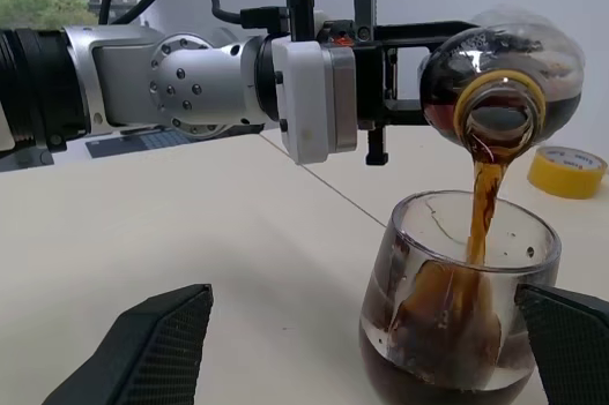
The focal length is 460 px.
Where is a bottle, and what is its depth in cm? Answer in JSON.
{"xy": [502, 84], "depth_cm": 15.3}
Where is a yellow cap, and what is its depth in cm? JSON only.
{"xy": [566, 173], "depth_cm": 56.3}
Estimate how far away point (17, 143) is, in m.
0.248
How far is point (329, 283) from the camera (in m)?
0.403
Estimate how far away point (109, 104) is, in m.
0.261
